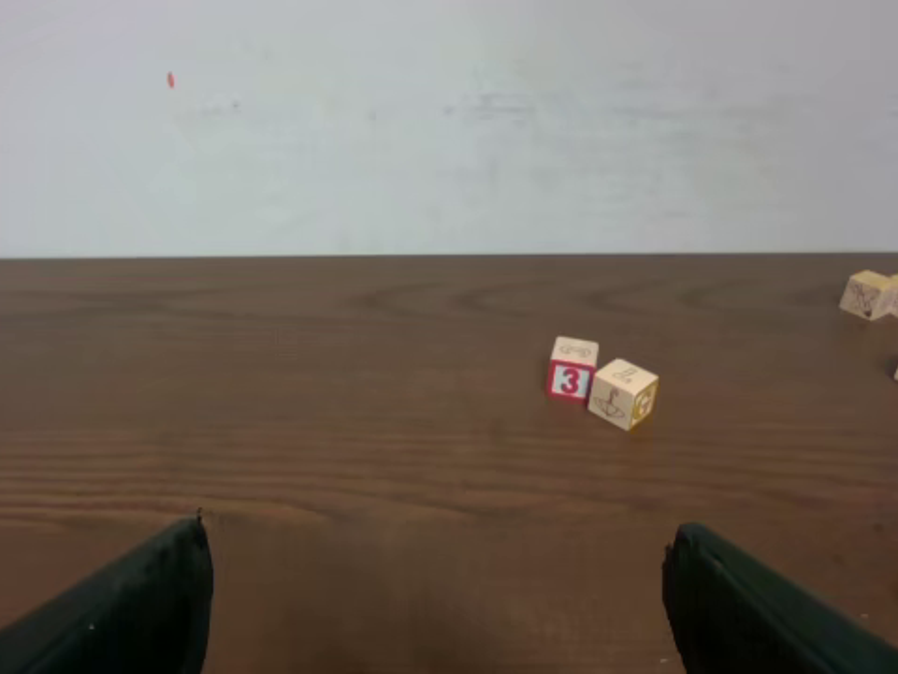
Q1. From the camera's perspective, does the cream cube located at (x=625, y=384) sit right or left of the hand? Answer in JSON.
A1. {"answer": "right"}

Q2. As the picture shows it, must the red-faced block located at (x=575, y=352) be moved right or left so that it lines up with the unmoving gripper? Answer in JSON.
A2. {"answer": "left"}

